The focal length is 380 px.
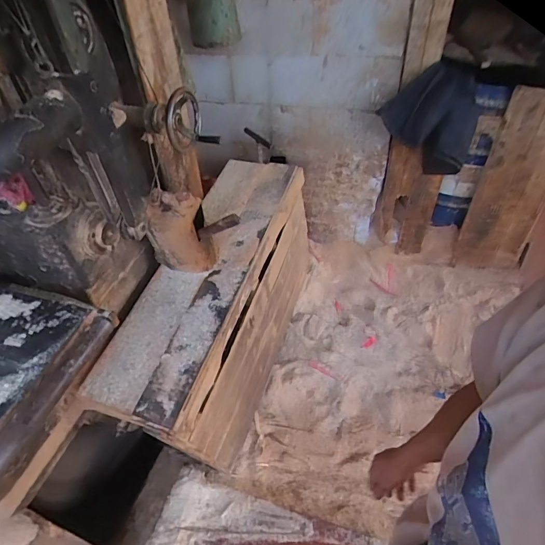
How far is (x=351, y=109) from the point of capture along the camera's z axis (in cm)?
159.3

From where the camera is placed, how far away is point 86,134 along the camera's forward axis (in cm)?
74.6

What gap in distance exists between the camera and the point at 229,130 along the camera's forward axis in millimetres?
1773

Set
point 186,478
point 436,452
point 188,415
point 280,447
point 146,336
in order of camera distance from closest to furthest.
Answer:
point 436,452 < point 188,415 < point 146,336 < point 186,478 < point 280,447

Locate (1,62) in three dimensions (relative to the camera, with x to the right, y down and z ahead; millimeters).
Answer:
(-499, -388, 707)

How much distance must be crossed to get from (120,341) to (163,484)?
61.6 cm

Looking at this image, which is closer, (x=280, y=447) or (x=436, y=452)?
(x=436, y=452)

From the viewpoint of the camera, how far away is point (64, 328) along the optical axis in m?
0.884

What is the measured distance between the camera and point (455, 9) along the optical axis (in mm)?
1521

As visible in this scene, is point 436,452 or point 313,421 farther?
point 313,421

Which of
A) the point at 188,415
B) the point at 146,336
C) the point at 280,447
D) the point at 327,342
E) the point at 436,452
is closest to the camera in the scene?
the point at 436,452

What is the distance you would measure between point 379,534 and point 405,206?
1.321 m

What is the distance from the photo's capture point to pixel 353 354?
1.727 meters

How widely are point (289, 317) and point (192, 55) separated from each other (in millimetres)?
1156

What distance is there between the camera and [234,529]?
122.6 centimetres

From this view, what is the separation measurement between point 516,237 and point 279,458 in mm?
1459

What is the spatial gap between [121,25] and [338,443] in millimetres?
1511

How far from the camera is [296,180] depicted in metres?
1.570

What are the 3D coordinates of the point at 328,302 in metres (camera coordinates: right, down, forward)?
(0.280, 0.150, 1.923)

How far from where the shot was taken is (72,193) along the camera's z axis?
3.100 feet

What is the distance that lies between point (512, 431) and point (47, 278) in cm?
111.9

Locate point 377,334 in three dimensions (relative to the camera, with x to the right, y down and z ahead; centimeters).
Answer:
(49.0, 29.0, 179.4)

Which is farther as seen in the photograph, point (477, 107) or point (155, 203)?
point (477, 107)
